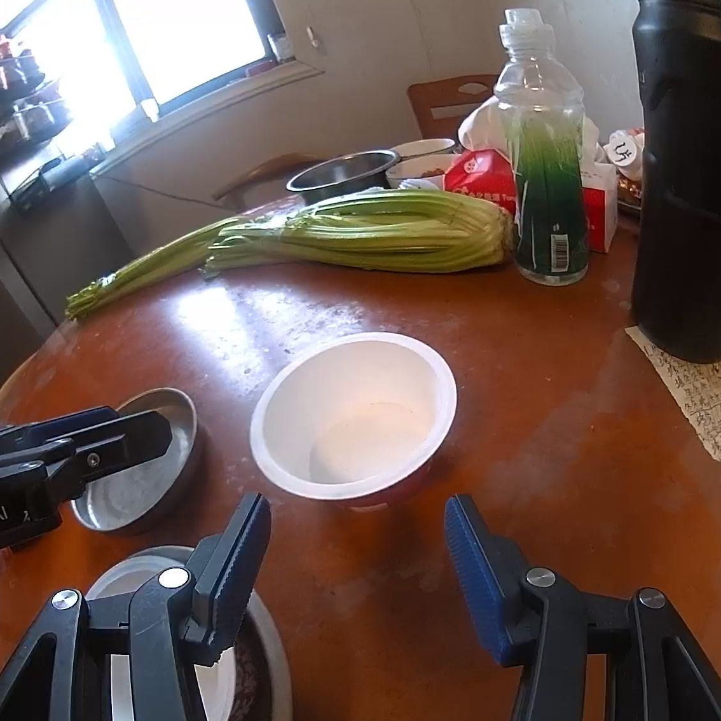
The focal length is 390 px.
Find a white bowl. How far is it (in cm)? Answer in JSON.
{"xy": [351, 418], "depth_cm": 25.1}
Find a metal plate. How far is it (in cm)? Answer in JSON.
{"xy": [125, 501], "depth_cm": 26.2}
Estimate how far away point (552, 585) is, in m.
0.07
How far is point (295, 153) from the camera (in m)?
1.13
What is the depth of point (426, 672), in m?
0.15
